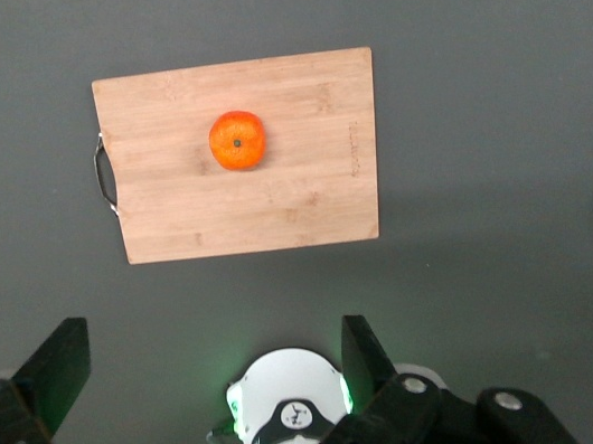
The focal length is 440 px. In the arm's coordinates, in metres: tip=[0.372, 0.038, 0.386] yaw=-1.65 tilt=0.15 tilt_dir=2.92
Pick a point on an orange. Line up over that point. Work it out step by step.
Orange: at (236, 137)
Spot straight below the gripper: (241, 166)
Gap right in the picture: about -0.004 m
Gap up in the picture: about 0.034 m
Picture right, in the arm's axes = (cos(yaw), sin(yaw)) = (cos(-1.65), sin(-1.65)) = (-0.079, -0.997)
Picture up, in the arm's axes = (-sin(yaw), cos(yaw)) = (0.997, -0.079)
Move = gap right * picture right + gap up * picture up = -0.004 * (-0.079, -0.997) + 0.034 * (0.997, -0.079) = (0.034, 0.001) m
New position = tip + move = (0.372, 0.038) + (0.034, 0.001) = (0.406, 0.039) m
Length of the move = sqrt(0.034^2 + 0.001^2) = 0.034 m
Lined up before moving (within 0.02 m)? 0.034 >= 0.02, so no
